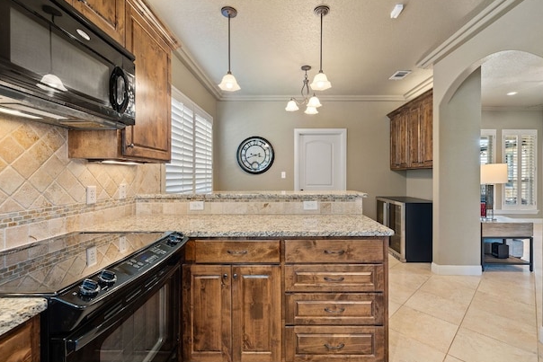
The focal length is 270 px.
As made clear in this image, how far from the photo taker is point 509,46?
7.46ft

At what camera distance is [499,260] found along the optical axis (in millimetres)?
3510

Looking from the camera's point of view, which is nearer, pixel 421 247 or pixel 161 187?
pixel 161 187

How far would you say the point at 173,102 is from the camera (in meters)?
3.03

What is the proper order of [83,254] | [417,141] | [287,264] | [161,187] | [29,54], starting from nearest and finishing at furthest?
1. [29,54]
2. [83,254]
3. [287,264]
4. [161,187]
5. [417,141]

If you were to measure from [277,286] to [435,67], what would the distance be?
332 centimetres

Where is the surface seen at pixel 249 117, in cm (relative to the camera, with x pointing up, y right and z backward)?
(116, -40, -499)

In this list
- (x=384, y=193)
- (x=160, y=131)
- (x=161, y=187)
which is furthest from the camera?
(x=384, y=193)

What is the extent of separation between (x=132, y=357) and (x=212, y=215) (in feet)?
3.83

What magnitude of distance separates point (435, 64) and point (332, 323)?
130 inches

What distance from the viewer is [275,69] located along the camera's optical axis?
147 inches

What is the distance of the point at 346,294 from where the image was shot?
5.40 feet

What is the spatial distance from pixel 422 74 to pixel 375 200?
86.4 inches

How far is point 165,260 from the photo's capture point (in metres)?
1.38

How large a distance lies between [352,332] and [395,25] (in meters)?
2.72

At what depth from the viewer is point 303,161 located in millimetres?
5014

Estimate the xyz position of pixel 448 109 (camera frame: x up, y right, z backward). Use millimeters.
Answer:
(850, 2087, -3185)

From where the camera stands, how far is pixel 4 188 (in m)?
1.30

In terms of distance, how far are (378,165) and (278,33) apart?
3.14 metres

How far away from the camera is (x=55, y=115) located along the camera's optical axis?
125cm

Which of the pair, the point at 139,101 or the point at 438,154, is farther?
the point at 438,154

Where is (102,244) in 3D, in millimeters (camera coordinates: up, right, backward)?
(-327, -862, -1422)

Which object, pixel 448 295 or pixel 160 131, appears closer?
pixel 160 131
